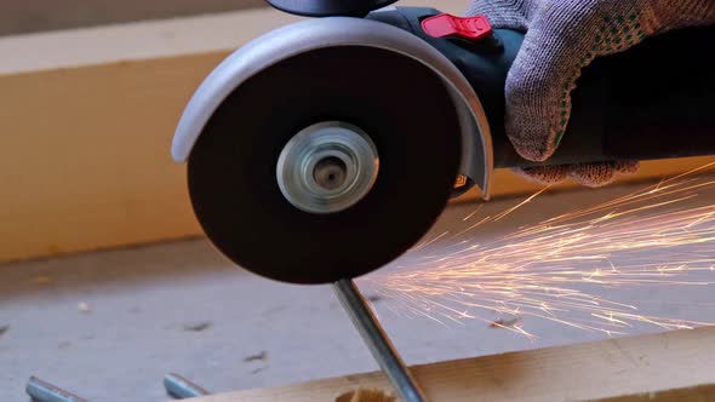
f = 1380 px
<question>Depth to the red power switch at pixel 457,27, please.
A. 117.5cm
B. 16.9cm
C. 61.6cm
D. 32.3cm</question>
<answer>C. 61.6cm</answer>
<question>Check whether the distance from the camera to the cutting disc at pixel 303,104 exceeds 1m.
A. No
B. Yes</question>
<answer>A. No</answer>
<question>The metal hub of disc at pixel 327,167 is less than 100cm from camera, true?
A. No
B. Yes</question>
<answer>B. Yes</answer>
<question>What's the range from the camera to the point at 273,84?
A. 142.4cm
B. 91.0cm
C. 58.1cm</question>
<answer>C. 58.1cm</answer>
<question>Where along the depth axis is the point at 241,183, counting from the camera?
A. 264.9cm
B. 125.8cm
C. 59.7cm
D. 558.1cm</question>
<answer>C. 59.7cm</answer>
